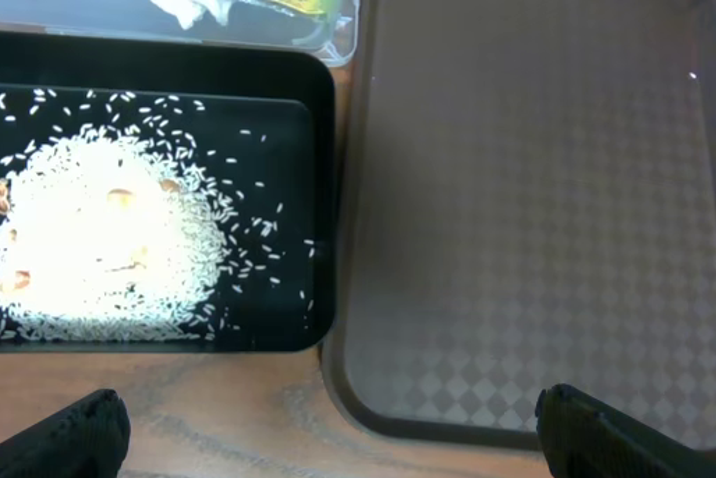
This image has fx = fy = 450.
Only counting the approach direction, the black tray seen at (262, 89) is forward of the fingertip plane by 26.2 centimeters.
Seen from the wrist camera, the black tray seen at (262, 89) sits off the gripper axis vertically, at 3.5 centimeters up.
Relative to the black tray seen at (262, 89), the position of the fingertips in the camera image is lower.
